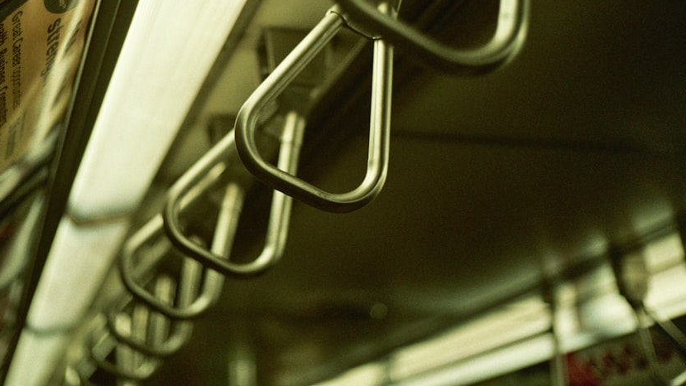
How far is the spot at pixel 636,30 to the hanging handle loop @ 281,84?
Answer:
1.7 ft
Do you think the spot at pixel 141,79 or the hanging handle loop @ 281,84 is closer to the camera?
Answer:
the hanging handle loop @ 281,84
Work out which of the spot at pixel 636,30 and the spot at pixel 578,132 is closer to the camera.
Answer:
the spot at pixel 636,30
Estimate the distance from the camera to the spot at pixel 457,125.
Answer:
4.6 ft
What's the straight distance from the spot at pixel 141,79 over to the spot at pixel 578,132?
Answer:
2.2 ft
